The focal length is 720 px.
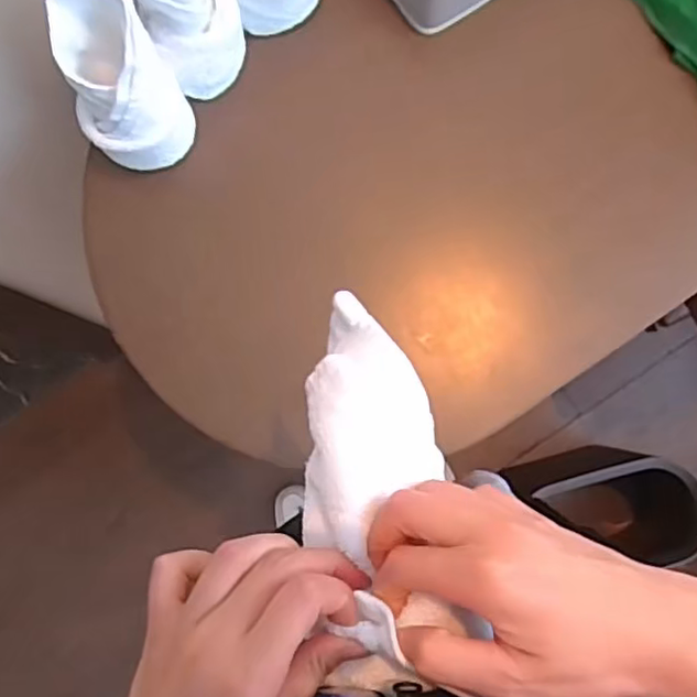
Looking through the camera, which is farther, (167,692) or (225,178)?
(225,178)

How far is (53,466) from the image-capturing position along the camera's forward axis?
1.497m

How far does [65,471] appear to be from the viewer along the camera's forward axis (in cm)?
151.0

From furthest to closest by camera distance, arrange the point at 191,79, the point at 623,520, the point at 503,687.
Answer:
the point at 623,520, the point at 191,79, the point at 503,687

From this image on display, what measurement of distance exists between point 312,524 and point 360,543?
30mm

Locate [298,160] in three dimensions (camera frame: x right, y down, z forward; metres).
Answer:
(-0.044, -0.165, 0.650)

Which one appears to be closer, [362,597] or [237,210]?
[362,597]

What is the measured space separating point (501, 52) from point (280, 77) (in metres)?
0.192

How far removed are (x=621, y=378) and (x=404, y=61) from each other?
2.998 ft

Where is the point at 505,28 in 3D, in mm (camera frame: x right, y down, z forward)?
(134, -271, 633)

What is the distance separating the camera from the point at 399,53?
2.112 feet

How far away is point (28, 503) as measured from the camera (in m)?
1.521

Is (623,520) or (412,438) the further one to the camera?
(623,520)

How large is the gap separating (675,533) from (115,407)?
44.19 inches

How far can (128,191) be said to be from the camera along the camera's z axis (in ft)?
2.038

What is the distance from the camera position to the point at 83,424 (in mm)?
1476

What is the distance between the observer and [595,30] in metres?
0.627

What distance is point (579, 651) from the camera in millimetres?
254

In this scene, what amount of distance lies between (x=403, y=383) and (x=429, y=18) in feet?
1.425

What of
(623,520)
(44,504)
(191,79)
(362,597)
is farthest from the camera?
(44,504)

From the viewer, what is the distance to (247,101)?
644 millimetres

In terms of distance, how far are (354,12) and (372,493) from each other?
48.6cm

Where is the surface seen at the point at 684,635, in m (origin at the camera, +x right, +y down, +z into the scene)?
(0.123, 0.105, 0.256)
